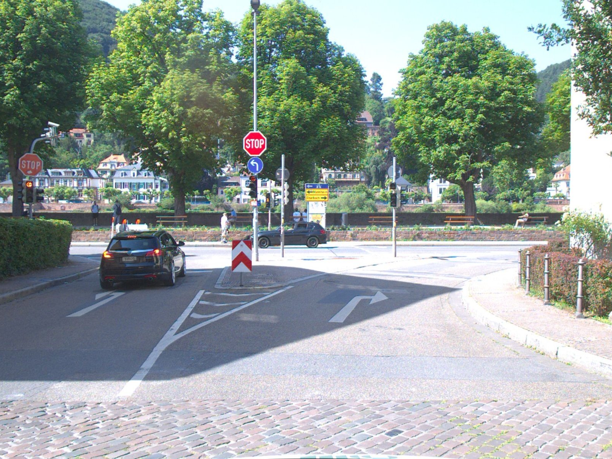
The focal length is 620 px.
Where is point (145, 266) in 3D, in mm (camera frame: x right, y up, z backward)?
(-3989, -861, -15443)

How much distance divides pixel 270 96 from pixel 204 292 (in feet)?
94.1

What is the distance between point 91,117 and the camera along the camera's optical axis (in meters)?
40.3

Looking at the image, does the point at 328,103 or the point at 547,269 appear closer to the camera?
the point at 547,269

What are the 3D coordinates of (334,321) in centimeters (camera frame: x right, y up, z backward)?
(49, -149, -1045)

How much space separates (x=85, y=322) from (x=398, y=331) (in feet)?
16.8

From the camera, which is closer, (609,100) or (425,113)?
(609,100)

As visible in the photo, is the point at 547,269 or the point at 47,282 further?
the point at 47,282

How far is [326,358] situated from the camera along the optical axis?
24.7 ft

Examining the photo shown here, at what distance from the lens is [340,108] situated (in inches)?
1697

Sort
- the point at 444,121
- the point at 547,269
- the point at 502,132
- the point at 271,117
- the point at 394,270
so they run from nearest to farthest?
1. the point at 547,269
2. the point at 394,270
3. the point at 271,117
4. the point at 444,121
5. the point at 502,132

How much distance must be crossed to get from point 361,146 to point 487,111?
9721 mm

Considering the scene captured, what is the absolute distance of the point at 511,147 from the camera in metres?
48.0

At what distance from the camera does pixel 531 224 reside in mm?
50426

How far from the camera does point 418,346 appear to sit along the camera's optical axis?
818cm

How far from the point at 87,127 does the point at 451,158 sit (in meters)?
25.1

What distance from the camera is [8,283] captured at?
1629 cm

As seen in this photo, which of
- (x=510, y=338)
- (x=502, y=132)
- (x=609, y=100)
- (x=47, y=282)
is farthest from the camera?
(x=502, y=132)

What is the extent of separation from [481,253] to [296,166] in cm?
1981

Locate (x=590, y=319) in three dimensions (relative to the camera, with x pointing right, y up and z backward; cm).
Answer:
(433, -131, -934)

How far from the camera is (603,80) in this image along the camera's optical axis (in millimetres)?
11093

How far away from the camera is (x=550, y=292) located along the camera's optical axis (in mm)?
11484

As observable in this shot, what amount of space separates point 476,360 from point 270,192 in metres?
30.3
